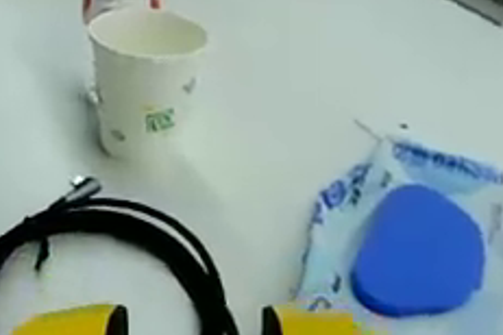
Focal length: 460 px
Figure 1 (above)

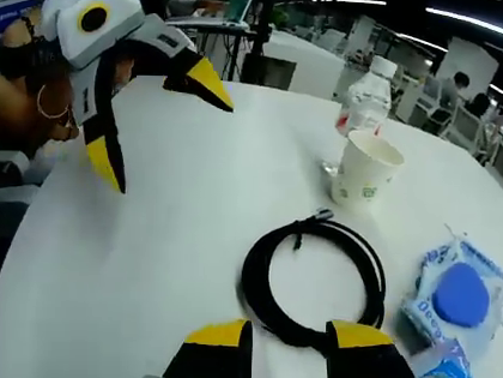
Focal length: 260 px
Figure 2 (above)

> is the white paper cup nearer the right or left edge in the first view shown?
Left
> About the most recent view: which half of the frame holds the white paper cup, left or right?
Right
